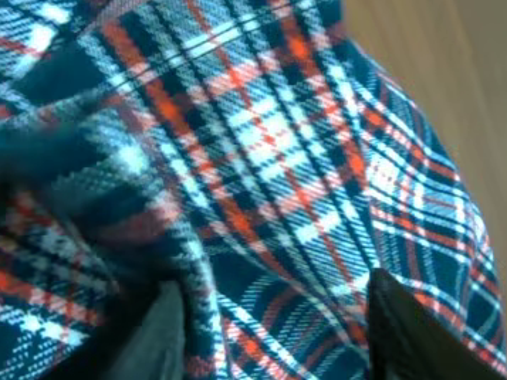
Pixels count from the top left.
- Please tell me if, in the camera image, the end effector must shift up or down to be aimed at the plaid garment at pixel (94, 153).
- Up from the camera's view.
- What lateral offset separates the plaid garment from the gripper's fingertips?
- Roughly 3.4 cm to the left.
